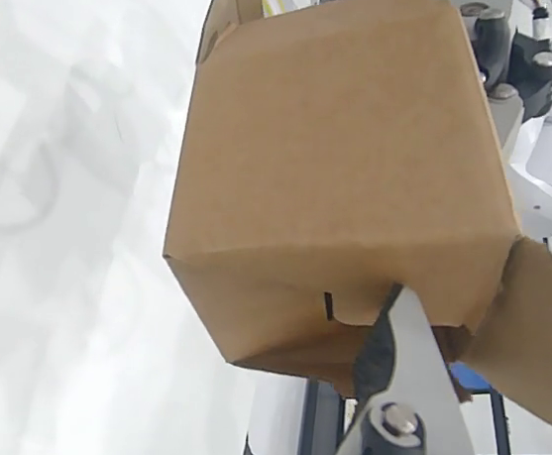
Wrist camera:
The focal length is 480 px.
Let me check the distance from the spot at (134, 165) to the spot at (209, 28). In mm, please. 198
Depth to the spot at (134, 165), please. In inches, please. 14.3
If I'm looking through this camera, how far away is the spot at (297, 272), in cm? 12.4
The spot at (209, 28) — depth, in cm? 18.4
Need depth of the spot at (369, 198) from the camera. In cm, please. 12.1
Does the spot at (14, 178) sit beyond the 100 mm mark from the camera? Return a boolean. True
